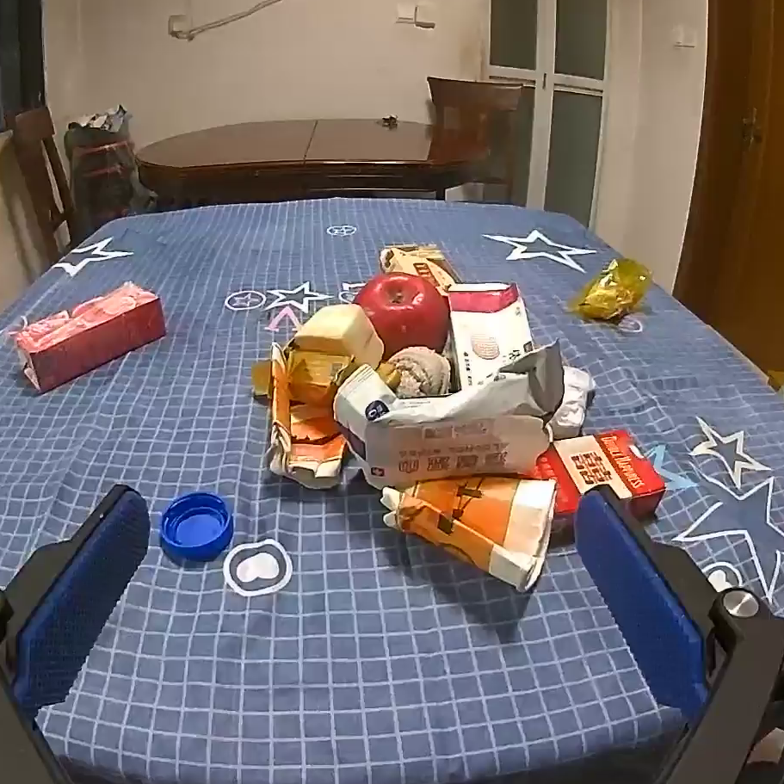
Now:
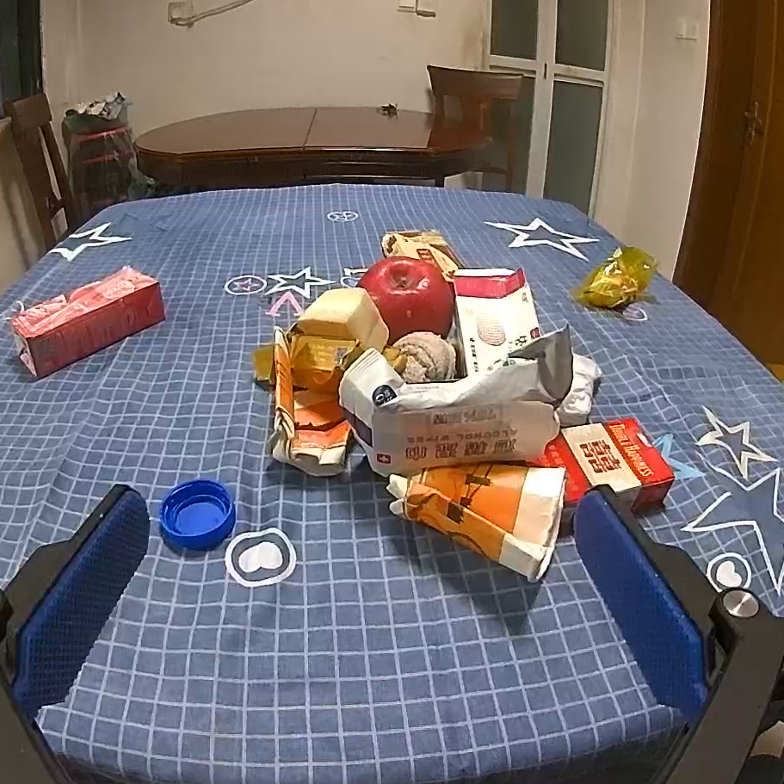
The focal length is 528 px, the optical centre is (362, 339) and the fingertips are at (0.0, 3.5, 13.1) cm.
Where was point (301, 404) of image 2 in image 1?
[298, 418]
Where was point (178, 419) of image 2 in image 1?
[178, 433]
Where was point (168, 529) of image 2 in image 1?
[167, 540]
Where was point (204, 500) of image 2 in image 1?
[203, 512]
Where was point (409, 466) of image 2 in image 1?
[402, 478]
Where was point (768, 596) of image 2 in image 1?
[765, 599]
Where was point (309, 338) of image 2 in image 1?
[306, 354]
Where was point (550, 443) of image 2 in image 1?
[541, 456]
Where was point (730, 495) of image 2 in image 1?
[722, 504]
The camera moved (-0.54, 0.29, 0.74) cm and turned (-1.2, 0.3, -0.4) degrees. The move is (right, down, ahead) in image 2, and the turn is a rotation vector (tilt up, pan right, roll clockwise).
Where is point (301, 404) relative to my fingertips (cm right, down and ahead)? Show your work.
Match in image 1: (298, 418)
Lens distortion: small
Without the rotation = (298, 418) rotated by (1.2, -0.3, 0.4) degrees = (295, 406)
Shift in x = 295 - 301 = -6 px, too small to triangulate
Depth by eye ≈ 32.0 cm
Right of the camera = (x - centre x) * depth / focal length = (301 - 362) * 32.0 / 528 = -3.7 cm
Down from the camera = (y - centre y) * depth / focal length = (404 - 339) * 32.0 / 528 = 3.9 cm
Offset = (right, down, depth) - fingertips = (-3.7, 3.9, 32.0) - (0.0, 3.5, 13.1) = (-3.7, 0.4, 18.9) cm
If I closed now, would that point be between the fingertips? no
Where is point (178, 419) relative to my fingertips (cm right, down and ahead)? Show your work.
Match in image 1: (178, 433)
Lens distortion: small
Without the rotation = (178, 433) rotated by (1.2, -0.3, 0.4) degrees = (175, 421)
Shift in x = 175 - 178 = -3 px, too small to triangulate
Depth by eye ≈ 34.7 cm
Right of the camera ≈ -12.7 cm
Down from the camera ≈ 5.5 cm
Offset = (right, down, depth) - fingertips = (-12.7, 5.5, 34.7) - (0.0, 3.5, 13.1) = (-12.7, 2.0, 21.6) cm
If I closed now, would that point be between the fingertips? no
